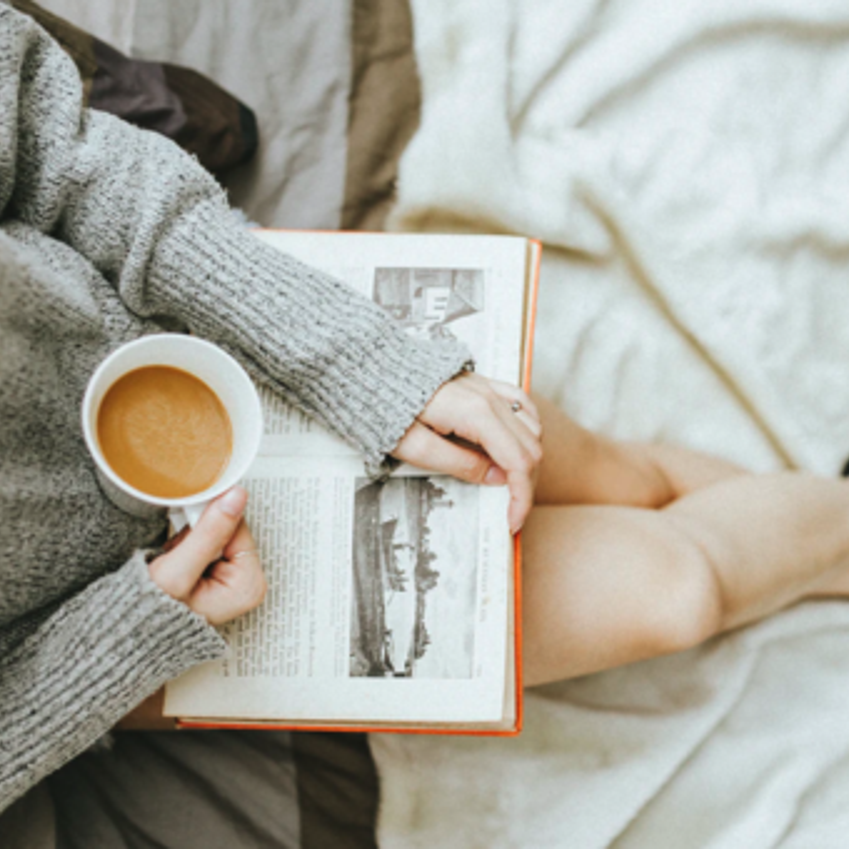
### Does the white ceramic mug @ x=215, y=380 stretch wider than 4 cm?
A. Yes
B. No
A.

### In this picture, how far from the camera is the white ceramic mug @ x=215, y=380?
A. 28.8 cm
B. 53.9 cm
B.

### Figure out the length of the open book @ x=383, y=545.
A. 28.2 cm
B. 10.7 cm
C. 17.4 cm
A.

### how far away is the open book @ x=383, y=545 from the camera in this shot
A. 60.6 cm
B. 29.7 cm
A.

